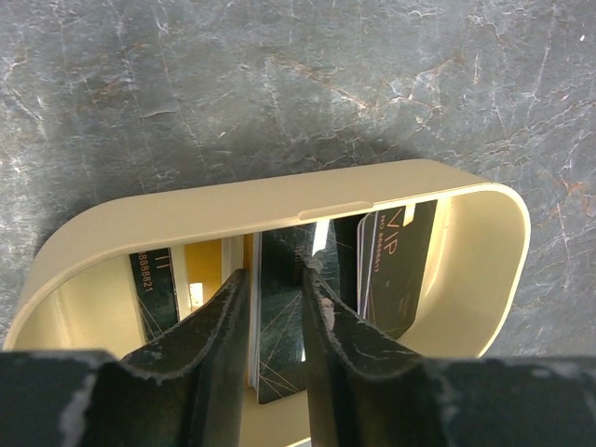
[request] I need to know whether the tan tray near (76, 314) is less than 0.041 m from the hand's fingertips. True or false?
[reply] false
